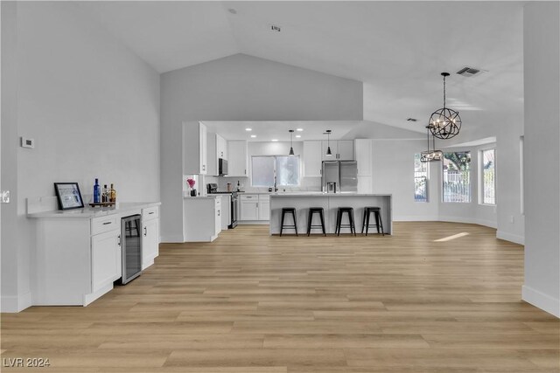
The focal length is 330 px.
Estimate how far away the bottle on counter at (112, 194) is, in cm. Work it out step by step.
Opposite edges: (113, 183), (112, 202)
True size ~ 23.5 cm
Apparent size = sqrt((113 - 112)**2 + (202 - 183)**2) = 19 px
Distance from the camera = focal length * true size / apparent size = 330 * 23.5 / 19 = 408.2 cm
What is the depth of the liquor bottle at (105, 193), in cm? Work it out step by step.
Opposite edges: (105, 184), (104, 202)
True size ~ 22.7 cm
Apparent size = sqrt((105 - 104)**2 + (202 - 184)**2) = 18 px
Distance from the camera = focal length * true size / apparent size = 330 * 22.7 / 18 = 416.2 cm
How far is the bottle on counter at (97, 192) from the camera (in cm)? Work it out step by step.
Opposite edges: (96, 178), (97, 203)
True size ~ 30.1 cm
Apparent size = sqrt((97 - 96)**2 + (203 - 178)**2) = 25 px
Distance from the camera = focal length * true size / apparent size = 330 * 30.1 / 25 = 397.3 cm
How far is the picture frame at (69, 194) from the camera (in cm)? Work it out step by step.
Opposite edges: (54, 183), (83, 207)
True size ~ 40.8 cm
Apparent size = sqrt((83 - 54)**2 + (207 - 183)**2) = 38 px
Distance from the camera = focal length * true size / apparent size = 330 * 40.8 / 38 = 354.3 cm
